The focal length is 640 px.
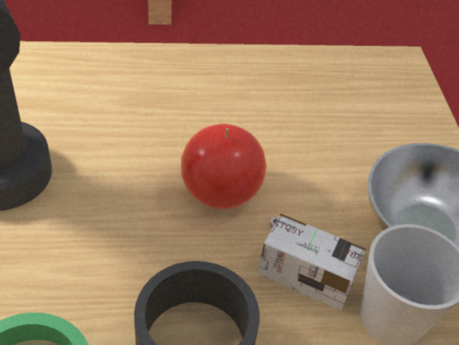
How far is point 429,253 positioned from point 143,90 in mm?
355

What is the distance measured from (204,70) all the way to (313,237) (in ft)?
0.942

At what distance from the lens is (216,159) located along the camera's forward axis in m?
0.547

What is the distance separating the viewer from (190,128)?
667 mm

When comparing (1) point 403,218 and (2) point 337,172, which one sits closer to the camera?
(1) point 403,218

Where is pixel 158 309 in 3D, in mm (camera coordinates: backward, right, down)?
(-507, -56, 108)

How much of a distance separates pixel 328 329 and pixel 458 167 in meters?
0.212

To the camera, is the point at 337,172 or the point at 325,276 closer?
the point at 325,276

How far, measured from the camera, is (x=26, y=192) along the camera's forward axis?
0.571m

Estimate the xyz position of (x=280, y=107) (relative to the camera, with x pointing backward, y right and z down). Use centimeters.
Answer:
(-70.1, 5.5, -7.1)

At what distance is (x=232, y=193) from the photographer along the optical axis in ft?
1.819

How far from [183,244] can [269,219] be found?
0.084 metres

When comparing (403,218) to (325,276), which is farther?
(403,218)

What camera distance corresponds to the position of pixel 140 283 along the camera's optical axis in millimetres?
535

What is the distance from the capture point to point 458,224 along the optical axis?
600mm

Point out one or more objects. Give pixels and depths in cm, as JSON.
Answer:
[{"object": "box", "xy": [310, 261], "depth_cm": 50.9}]

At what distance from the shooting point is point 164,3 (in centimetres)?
201.4

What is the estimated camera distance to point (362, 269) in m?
0.563
